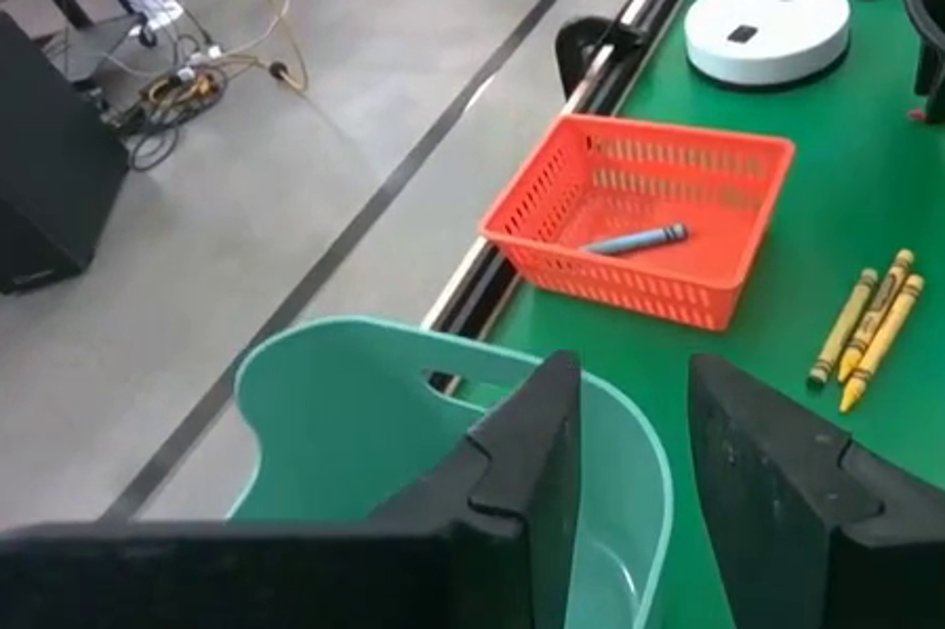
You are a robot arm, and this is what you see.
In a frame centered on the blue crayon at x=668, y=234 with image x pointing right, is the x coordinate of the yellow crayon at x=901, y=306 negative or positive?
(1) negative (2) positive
(2) positive
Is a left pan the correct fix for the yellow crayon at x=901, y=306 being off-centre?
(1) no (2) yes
(1) no
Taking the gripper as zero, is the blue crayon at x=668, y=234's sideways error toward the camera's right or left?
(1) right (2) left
(1) right
